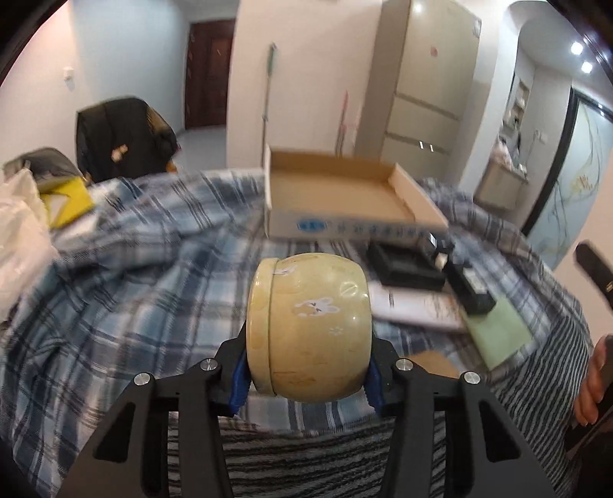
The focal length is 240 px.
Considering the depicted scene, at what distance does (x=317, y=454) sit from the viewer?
9.4cm

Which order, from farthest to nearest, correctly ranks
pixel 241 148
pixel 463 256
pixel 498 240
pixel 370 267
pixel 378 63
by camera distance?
pixel 241 148 > pixel 378 63 > pixel 498 240 > pixel 463 256 > pixel 370 267

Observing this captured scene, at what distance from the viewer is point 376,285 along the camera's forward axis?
207 millimetres

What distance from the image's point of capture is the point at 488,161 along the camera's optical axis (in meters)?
1.321

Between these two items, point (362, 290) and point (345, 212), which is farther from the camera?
point (345, 212)

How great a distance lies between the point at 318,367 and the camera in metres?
0.075

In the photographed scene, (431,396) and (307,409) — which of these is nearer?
(431,396)

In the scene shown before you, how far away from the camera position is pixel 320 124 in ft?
4.802

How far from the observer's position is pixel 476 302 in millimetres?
170

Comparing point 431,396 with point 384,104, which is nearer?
point 431,396

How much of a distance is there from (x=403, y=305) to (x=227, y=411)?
0.564 feet

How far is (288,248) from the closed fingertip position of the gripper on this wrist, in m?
0.130

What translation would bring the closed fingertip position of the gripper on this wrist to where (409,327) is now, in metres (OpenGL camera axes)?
(0.091, -0.026, -0.057)

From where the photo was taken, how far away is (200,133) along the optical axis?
10.621 ft

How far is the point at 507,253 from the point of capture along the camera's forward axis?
0.315 m

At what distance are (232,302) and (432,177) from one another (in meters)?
1.554

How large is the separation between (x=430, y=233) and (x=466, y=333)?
136 millimetres

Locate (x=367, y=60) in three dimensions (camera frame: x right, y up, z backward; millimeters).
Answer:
(421, 1362, -1151)

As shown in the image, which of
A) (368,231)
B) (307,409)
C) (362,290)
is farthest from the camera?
(368,231)

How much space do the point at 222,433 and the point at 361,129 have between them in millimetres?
1725

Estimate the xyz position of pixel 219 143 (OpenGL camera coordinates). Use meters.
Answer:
(-1.201, 1.602, -2.828)

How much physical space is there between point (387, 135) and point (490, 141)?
95.8 centimetres

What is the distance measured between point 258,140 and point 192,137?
7.854ft

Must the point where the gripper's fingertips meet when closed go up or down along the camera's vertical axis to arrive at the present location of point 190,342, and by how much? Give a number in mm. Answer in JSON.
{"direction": "down", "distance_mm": 28}

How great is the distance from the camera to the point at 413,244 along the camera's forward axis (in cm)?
28.8

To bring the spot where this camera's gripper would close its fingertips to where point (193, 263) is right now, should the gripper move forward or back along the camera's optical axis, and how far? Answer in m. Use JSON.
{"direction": "forward", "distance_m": 0.066}

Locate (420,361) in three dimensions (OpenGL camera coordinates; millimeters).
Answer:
(84, -76, -147)
